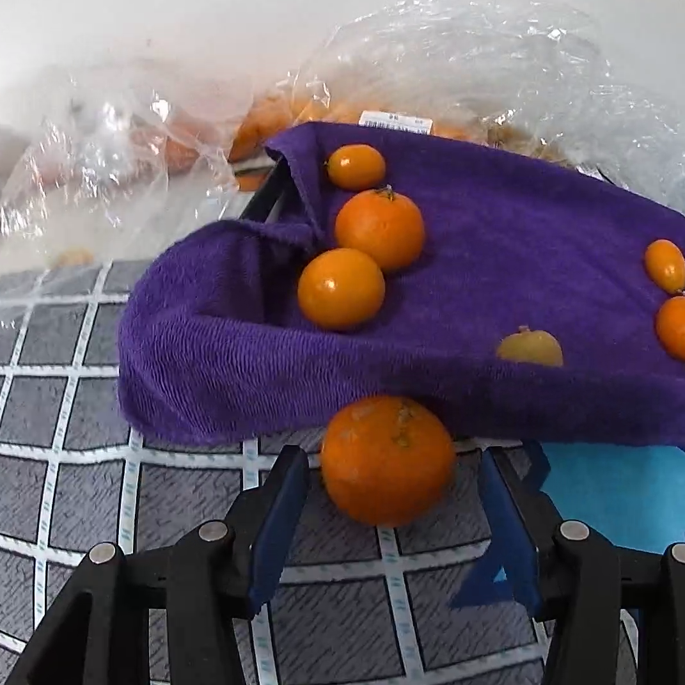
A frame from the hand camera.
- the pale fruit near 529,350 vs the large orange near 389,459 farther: pale fruit
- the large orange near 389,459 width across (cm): 3.9
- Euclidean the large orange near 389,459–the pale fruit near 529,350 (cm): 6.8
